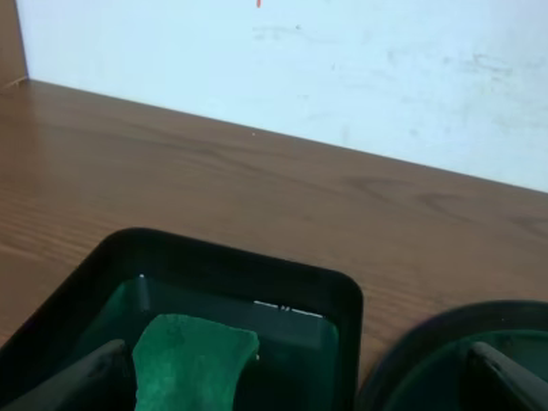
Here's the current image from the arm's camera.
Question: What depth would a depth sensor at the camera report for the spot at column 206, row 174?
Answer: 50.6cm

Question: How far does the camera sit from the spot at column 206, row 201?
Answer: 45.9cm

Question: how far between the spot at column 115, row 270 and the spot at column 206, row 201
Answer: 14.4cm

